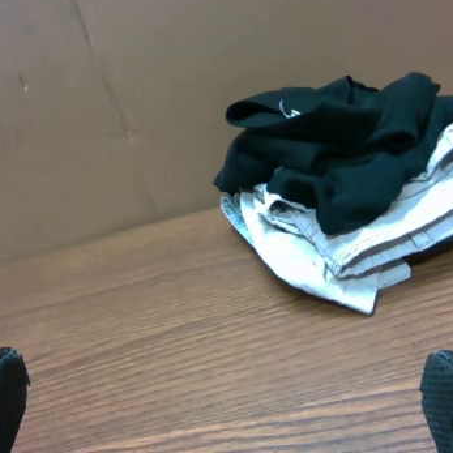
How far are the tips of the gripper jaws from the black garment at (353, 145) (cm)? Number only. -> 33
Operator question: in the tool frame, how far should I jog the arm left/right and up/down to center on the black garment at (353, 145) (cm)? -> right by 12 and down by 3
